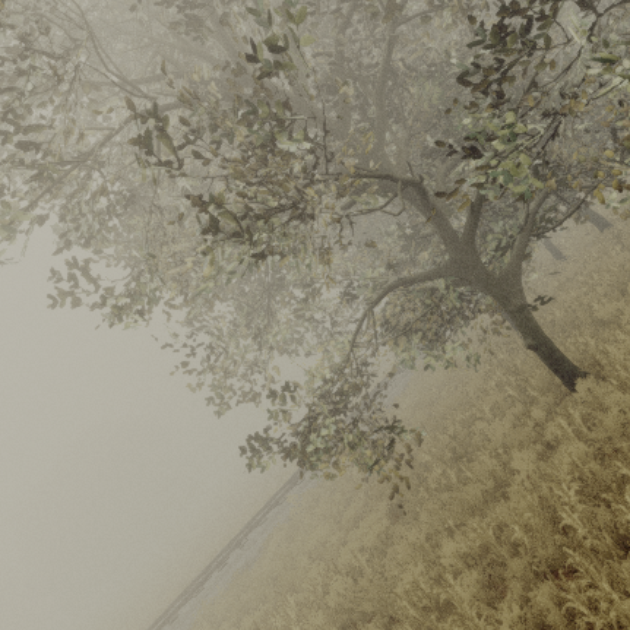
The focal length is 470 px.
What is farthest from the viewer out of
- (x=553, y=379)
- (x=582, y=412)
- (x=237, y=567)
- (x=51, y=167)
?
(x=237, y=567)

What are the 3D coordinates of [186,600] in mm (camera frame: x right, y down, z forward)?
(-4716, 10222, 18193)

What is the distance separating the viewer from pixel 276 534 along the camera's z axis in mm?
16686

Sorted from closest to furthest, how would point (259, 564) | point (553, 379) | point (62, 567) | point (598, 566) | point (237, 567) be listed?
1. point (598, 566)
2. point (553, 379)
3. point (259, 564)
4. point (237, 567)
5. point (62, 567)

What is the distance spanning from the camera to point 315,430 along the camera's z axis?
992cm

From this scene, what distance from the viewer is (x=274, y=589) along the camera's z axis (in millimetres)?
13050

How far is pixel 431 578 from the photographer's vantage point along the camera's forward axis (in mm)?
7895

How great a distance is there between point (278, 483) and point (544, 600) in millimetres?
22918

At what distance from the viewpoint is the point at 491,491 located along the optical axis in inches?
325

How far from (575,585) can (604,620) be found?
0.57 metres

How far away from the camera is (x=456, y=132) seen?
11.2m

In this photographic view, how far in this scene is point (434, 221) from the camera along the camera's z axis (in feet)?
28.8

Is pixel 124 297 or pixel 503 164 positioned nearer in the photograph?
pixel 503 164

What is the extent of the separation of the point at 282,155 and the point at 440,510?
681 centimetres

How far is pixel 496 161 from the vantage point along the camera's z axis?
5.42 m

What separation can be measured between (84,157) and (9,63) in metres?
4.65

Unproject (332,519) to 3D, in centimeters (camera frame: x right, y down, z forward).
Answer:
(48, 571, 1403)

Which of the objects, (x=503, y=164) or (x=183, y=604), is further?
(x=183, y=604)

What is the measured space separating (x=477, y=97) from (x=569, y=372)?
5692 millimetres

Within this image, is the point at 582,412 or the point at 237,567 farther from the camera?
the point at 237,567
